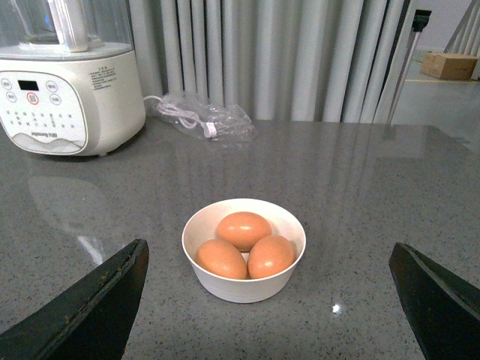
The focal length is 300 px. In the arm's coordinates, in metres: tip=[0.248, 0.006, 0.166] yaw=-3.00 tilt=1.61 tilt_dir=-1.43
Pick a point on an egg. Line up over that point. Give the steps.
Egg: at (272, 254)
Spot straight below the gripper: below the image
Error right in the image ≈ 0.017 m
Error up in the image ≈ 0.128 m
Image right, in the arm's axes = (cos(yaw), sin(yaw)) = (cos(-3.00), sin(-3.00)) = (-0.990, -0.141)
Image up, in the arm's axes = (-sin(yaw), cos(yaw)) = (0.141, -0.990)
Move = error right × image right + error up × image up = 0.017 × (-0.990, -0.141) + 0.128 × (0.141, -0.990) = (0.001, -0.129) m
Goal = tip + move = (0.248, 0.006) + (0.001, -0.129) = (0.249, -0.123) m
Distance to move = √(0.001² + (-0.129)²) = 0.129 m
Lined up to begin with (within 0.02 m)? 0.129 ≥ 0.02, so no
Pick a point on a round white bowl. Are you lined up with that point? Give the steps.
Round white bowl: at (200, 228)
Spot straight below the gripper: below the image
Error right in the image ≈ -0.054 m
Error up in the image ≈ 0.179 m
Image right, in the arm's axes = (cos(yaw), sin(yaw)) = (cos(-3.00), sin(-3.00)) = (-0.990, -0.141)
Image up, in the arm's axes = (-sin(yaw), cos(yaw)) = (0.141, -0.990)
Move = error right × image right + error up × image up = -0.054 × (-0.990, -0.141) + 0.179 × (0.141, -0.990) = (0.079, -0.170) m
Goal = tip + move = (0.248, 0.006) + (0.079, -0.170) = (0.327, -0.164) m
Distance to move = √(0.079² + (-0.170)²) = 0.187 m
Lined up (within 0.02 m)? 0.187 ≥ 0.02, so no
